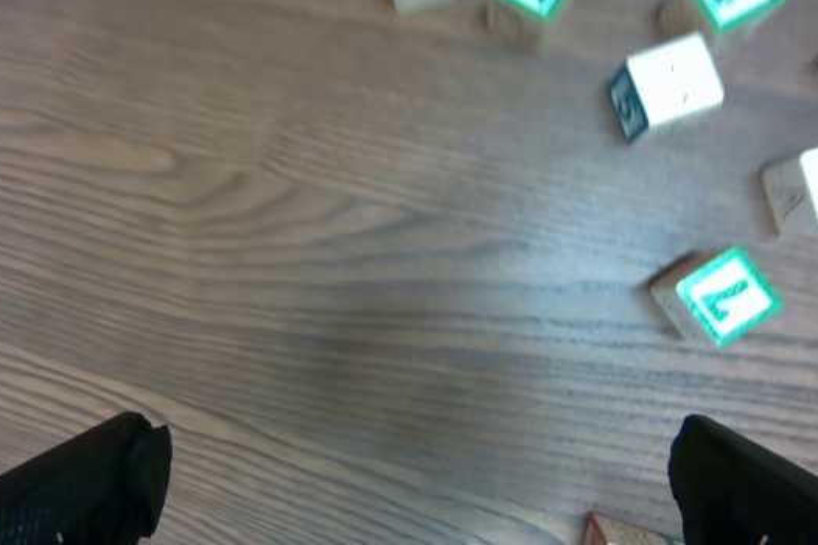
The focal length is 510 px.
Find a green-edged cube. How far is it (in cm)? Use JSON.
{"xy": [716, 295], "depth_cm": 19.6}
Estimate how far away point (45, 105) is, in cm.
27.8
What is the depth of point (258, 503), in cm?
24.8
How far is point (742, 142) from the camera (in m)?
0.226
